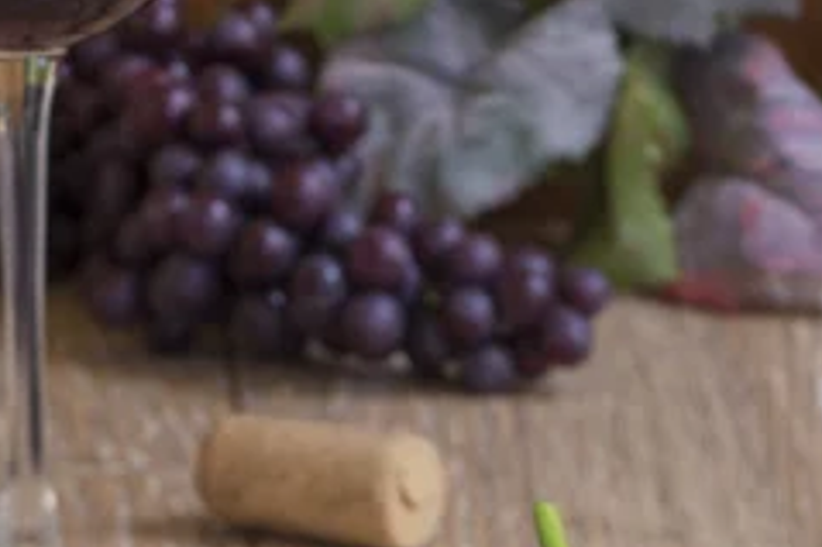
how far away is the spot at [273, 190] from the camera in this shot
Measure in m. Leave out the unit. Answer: 1.260
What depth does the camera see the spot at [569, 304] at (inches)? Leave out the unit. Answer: 50.4
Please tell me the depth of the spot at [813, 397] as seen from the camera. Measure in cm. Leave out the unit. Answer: 131.0
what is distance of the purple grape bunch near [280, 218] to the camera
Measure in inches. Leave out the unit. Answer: 49.9
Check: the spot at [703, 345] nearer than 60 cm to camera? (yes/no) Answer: No
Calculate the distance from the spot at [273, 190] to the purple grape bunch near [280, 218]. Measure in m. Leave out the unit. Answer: 0.009
